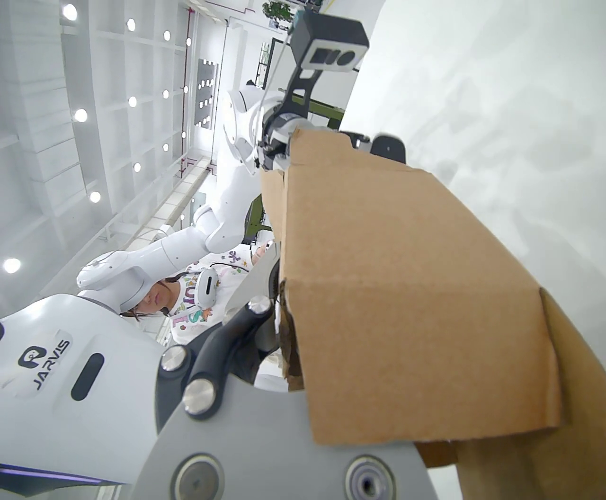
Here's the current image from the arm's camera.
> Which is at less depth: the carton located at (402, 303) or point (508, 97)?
carton located at (402, 303)
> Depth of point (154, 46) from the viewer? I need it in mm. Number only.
4605
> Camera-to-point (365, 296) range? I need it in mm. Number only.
62
